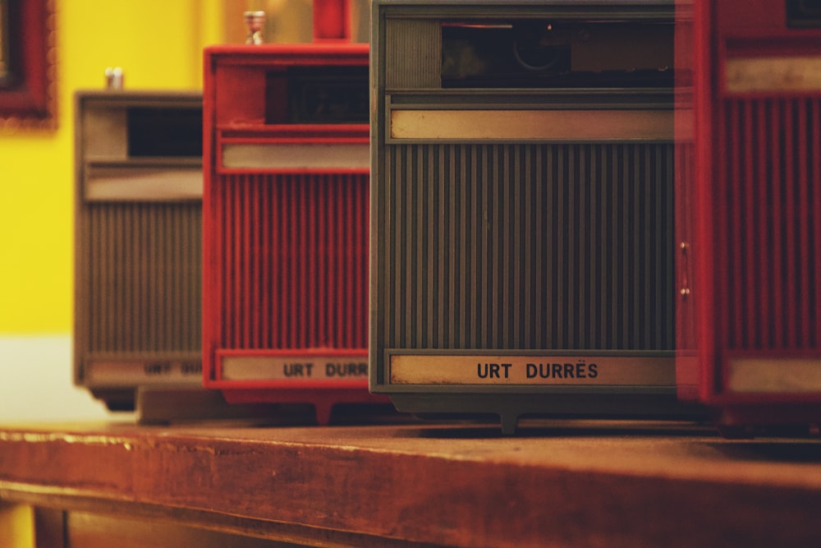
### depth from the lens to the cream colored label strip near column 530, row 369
73.6 centimetres from the camera.

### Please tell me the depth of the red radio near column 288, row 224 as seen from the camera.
About 83.0 centimetres.

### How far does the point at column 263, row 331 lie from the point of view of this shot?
Estimated at 82.9 centimetres.

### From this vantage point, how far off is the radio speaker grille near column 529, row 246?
Somewhere near 73.8 centimetres.

